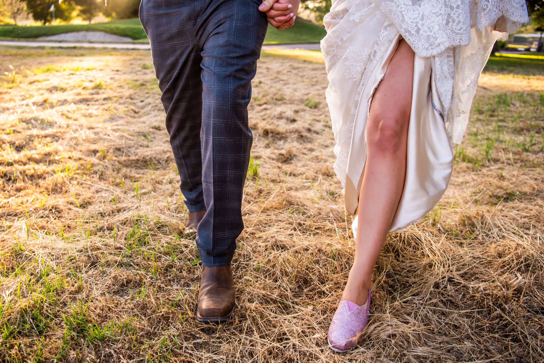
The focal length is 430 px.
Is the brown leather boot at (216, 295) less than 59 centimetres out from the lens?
No
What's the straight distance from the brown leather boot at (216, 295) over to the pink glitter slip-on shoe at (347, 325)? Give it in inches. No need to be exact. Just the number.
14
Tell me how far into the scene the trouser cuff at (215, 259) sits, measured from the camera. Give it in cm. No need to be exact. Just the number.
115
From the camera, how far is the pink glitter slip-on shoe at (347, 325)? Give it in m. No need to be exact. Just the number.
1.07
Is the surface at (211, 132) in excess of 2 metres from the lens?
No
